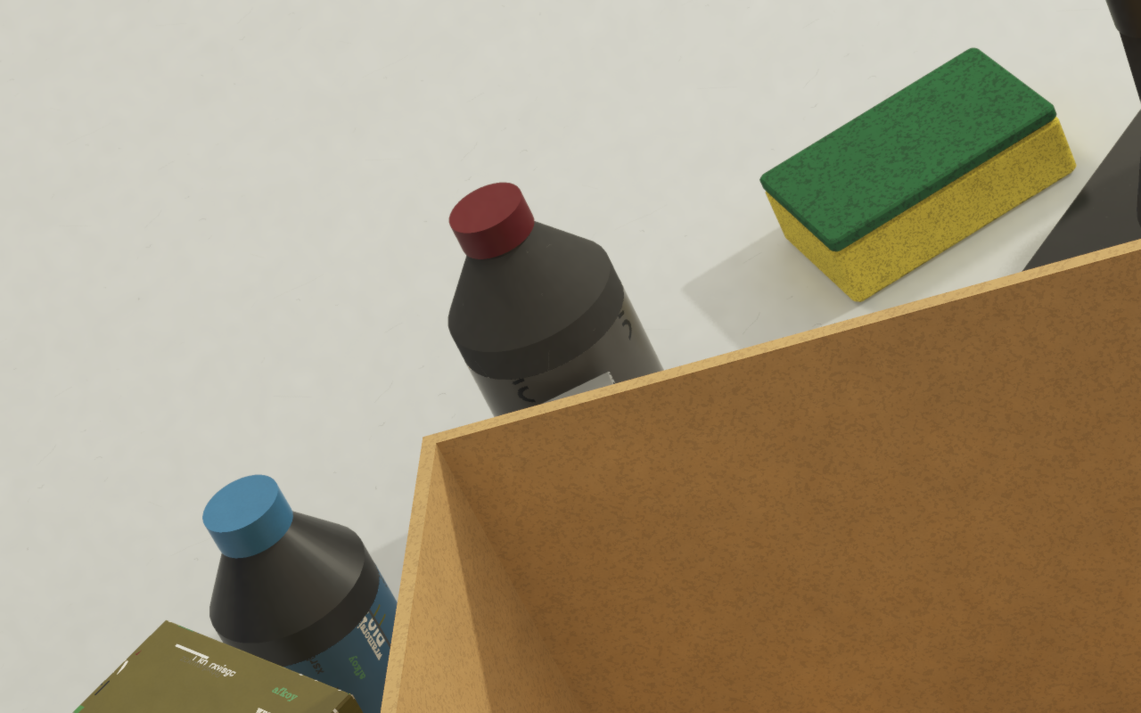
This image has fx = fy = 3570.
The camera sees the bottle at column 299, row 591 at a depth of 128 centimeters.
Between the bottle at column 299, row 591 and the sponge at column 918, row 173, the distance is 34 centimeters.
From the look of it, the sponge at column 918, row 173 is 146 centimeters from the camera.
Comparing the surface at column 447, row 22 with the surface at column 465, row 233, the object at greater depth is the surface at column 447, row 22.
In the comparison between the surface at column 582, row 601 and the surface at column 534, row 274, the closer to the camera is the surface at column 582, row 601.
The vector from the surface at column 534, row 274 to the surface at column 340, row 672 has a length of 17 centimeters.
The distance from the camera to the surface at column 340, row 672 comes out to 130 centimeters.
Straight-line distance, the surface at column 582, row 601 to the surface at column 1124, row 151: 42 centimeters.
